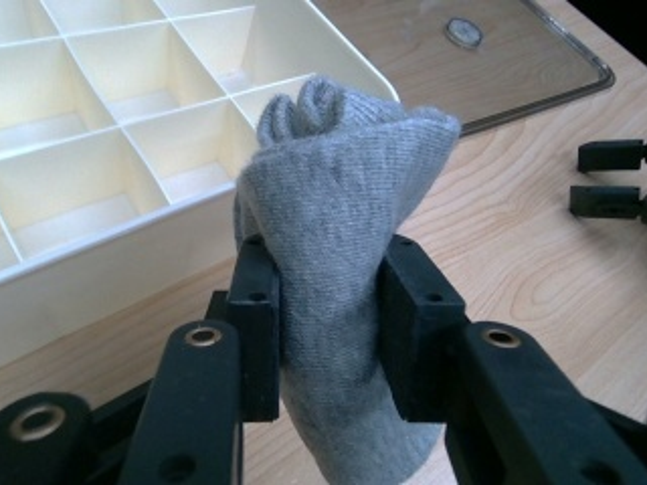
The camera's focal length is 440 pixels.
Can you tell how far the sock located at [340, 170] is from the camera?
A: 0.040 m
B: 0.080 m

B

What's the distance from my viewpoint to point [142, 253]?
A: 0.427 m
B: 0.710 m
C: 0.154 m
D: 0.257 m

C

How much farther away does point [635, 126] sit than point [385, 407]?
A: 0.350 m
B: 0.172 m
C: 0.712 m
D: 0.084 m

A

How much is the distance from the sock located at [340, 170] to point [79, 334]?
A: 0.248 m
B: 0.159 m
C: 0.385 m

B

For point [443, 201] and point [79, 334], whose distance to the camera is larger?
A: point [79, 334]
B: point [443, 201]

B

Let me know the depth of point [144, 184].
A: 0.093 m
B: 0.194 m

B

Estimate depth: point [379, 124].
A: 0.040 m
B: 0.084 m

B

